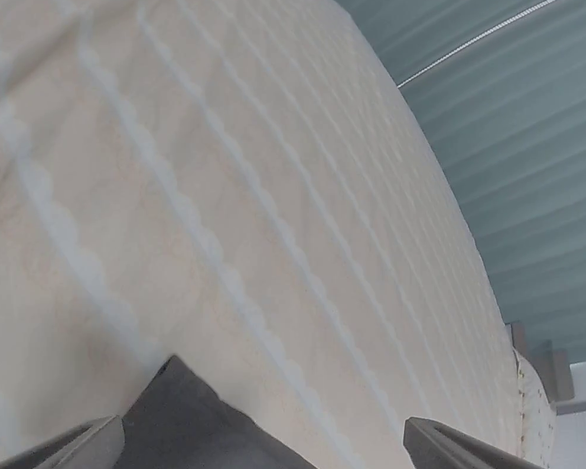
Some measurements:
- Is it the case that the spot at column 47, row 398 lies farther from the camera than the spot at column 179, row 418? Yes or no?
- no
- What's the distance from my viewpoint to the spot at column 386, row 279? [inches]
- around 15.1 inches
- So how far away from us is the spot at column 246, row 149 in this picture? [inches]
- around 10.7 inches
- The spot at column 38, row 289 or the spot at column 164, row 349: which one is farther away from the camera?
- the spot at column 164, row 349
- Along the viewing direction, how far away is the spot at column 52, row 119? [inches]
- around 5.9 inches
